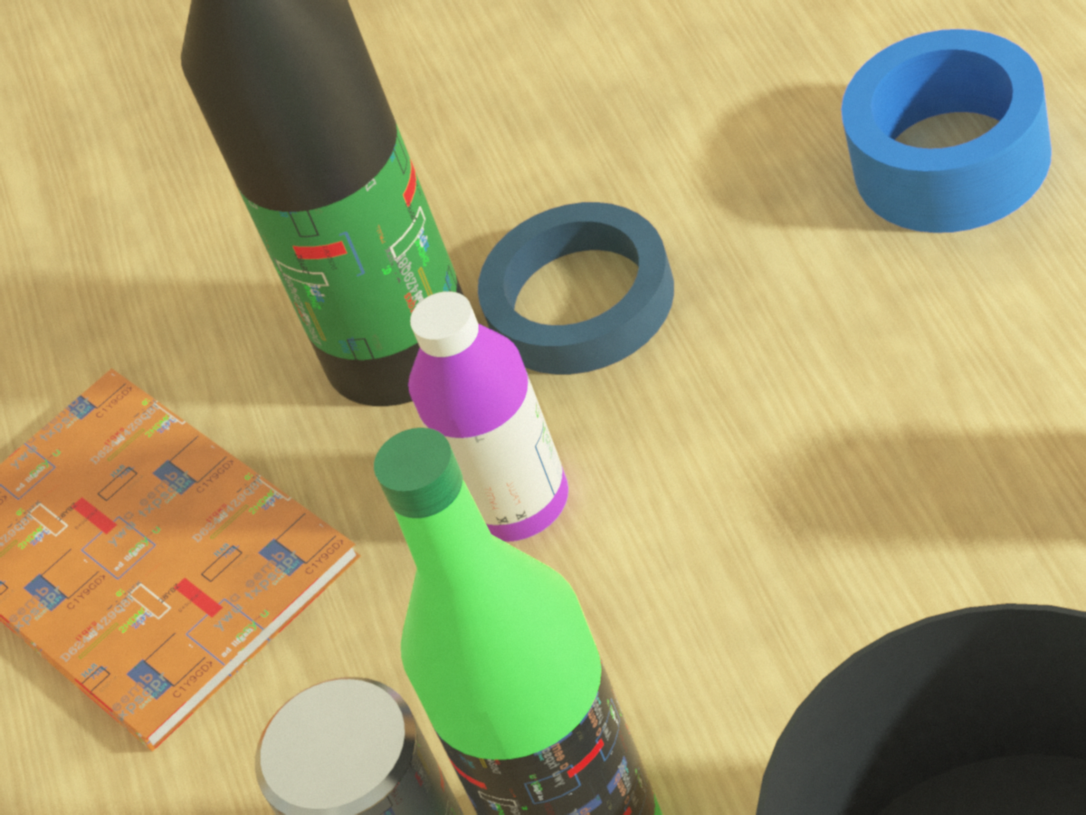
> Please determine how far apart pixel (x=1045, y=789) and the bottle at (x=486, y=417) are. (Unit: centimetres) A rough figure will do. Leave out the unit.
32
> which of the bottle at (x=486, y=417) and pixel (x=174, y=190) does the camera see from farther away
pixel (x=174, y=190)
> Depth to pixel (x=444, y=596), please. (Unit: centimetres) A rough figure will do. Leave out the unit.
97
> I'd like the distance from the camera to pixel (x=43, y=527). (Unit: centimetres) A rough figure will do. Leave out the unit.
135
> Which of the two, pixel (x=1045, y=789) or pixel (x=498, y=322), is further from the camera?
pixel (x=498, y=322)
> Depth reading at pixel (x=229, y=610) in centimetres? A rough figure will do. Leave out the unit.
129
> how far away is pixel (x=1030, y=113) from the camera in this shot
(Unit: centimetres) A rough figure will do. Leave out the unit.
132
